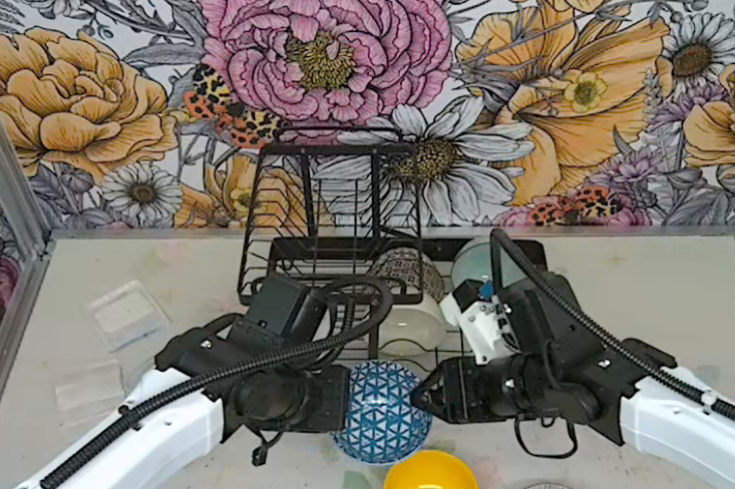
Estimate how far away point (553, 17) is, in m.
0.997
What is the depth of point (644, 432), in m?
0.596
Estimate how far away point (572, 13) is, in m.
0.995
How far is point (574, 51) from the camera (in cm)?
103.2
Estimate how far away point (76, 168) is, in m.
1.186
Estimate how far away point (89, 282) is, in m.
1.179
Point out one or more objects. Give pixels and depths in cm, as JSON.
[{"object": "clear ribbed plastic packet", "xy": [94, 384], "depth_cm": 106.0}, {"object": "clear square plastic packet", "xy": [129, 321], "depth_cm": 112.0}]
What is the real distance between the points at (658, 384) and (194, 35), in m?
0.754
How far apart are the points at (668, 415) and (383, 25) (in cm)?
65.8
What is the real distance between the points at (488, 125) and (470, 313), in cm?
43.6
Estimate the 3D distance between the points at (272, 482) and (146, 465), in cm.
45.7
